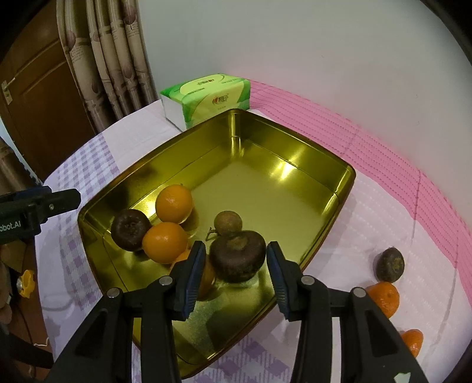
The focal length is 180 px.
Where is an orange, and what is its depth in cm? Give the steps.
Location: (174, 203)
Opposite edges: (155, 200), (194, 207)
Apparent size = sqrt((194 - 155)**2 + (207 - 200)**2) = 40 px
Actual size ~ 3.8 cm
Distance = focal length * actual size / apparent size = 180 * 3.8 / 40 = 17.1 cm
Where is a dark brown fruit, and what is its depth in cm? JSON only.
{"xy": [237, 259], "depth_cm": 10.5}
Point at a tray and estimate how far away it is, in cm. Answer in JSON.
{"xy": [295, 153], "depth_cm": 20.4}
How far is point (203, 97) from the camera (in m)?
0.236
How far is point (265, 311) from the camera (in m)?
0.090
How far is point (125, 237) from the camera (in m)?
0.142
